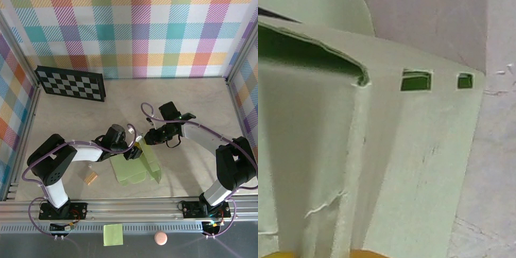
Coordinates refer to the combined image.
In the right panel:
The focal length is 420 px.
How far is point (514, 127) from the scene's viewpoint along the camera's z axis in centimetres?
16.7

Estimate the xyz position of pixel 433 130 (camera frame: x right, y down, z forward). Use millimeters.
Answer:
(13, 0, 129)

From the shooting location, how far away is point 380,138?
9.5 centimetres

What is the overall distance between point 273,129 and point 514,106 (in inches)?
4.15

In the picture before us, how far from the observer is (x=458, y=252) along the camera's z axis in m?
0.179

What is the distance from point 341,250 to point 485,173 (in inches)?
3.83

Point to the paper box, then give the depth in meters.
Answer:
(416, 150), 0.120 meters

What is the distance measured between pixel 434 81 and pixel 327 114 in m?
0.047

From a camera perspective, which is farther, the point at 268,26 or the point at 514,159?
the point at 514,159

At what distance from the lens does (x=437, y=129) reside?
13.3 cm

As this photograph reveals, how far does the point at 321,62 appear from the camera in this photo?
0.089 metres

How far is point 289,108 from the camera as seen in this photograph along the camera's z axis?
3.42 inches

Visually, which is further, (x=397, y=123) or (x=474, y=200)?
(x=474, y=200)

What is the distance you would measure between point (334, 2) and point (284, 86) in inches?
4.56

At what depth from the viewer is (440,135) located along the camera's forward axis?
0.449ft

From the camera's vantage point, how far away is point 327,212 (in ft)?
0.285

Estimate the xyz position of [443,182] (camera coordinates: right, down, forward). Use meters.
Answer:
(0.019, 0.018, 0.151)

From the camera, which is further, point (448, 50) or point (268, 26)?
point (448, 50)
